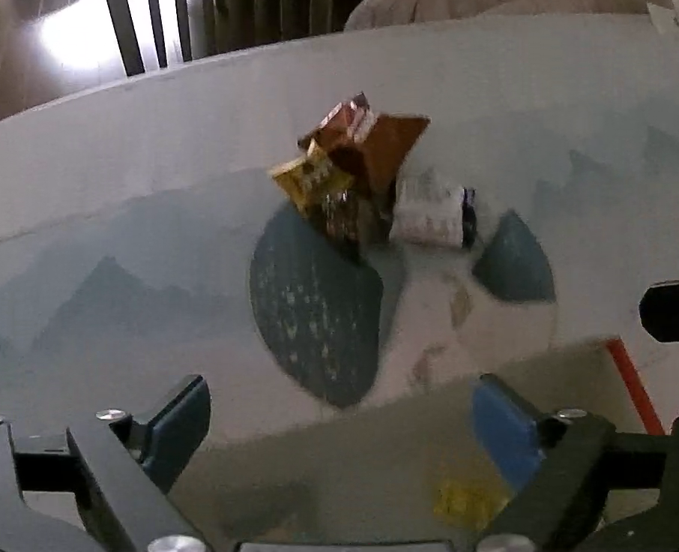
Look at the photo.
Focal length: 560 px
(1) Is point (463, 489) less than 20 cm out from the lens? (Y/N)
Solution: N
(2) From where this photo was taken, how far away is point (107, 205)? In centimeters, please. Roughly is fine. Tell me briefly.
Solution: The distance from the camera to point (107, 205) is 46 cm.
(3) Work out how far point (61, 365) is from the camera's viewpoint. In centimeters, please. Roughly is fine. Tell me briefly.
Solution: The camera depth at point (61, 365) is 38 cm.
